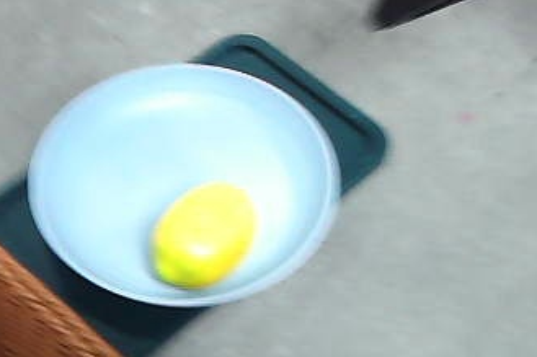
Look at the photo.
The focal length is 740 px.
To grasp the lemon near (204, 232), the gripper must open about 3 inches.
Relative to the camera, the lemon near (204, 232) sits at a depth of 17 inches.
